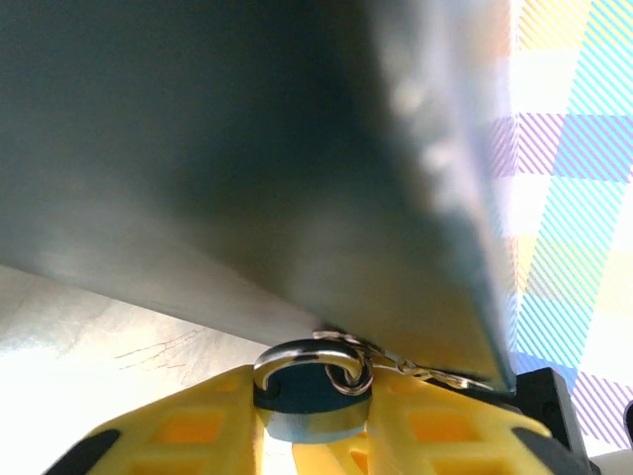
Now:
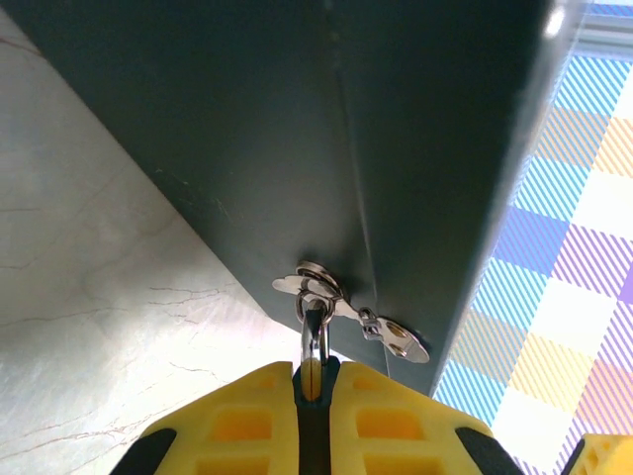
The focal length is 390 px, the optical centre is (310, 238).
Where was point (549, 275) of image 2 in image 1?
[625, 181]
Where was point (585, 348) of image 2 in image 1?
out of view
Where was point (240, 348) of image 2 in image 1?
hidden
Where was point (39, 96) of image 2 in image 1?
out of view
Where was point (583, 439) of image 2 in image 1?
out of view
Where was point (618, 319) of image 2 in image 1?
out of view
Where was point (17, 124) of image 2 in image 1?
out of view
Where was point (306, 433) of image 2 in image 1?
on the gripper
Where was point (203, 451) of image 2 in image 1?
on the gripper
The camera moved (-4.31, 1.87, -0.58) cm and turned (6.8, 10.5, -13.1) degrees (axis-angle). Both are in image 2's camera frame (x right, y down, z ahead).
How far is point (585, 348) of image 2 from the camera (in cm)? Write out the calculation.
In image 1: out of view, so can't triangulate
Estimated depth ≈ 54.8 cm
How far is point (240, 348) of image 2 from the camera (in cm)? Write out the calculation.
In image 1: hidden, so can't triangulate
Estimated depth ≈ 16.0 cm
